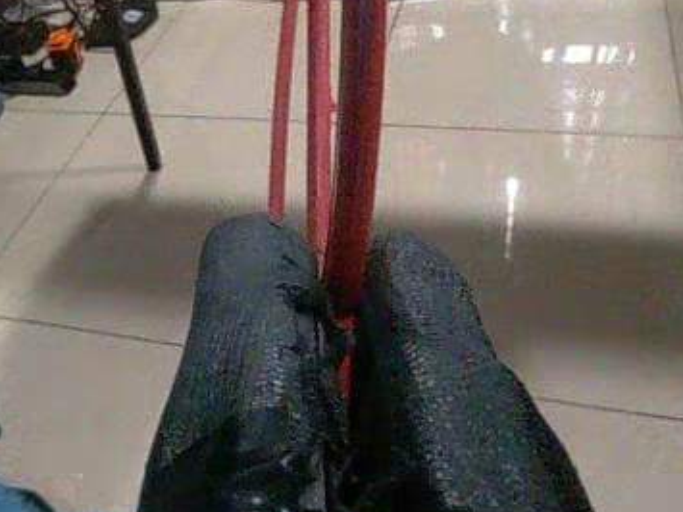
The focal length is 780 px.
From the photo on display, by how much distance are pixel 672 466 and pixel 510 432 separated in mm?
964

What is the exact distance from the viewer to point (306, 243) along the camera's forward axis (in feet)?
0.28

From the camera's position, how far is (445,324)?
0.07 metres

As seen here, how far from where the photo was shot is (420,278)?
0.08m

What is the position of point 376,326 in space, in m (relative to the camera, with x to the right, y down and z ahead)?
(0.003, 0.007, 0.075)

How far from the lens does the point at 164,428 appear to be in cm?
6.6

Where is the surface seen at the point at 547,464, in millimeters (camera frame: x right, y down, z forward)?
(16, 16, 64)

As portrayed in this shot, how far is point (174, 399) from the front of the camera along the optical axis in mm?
68

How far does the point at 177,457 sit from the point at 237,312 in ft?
0.05

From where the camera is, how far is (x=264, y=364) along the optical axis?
0.07 meters

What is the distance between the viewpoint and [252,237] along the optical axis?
84 mm

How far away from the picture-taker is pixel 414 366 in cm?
6.8

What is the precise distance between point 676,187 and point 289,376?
1.31 metres

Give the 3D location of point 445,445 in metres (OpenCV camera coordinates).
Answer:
(0.008, 0.014, 0.062)

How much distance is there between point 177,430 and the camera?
0.06 metres

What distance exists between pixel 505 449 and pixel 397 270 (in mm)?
23

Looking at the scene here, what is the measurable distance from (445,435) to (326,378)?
0.46 inches
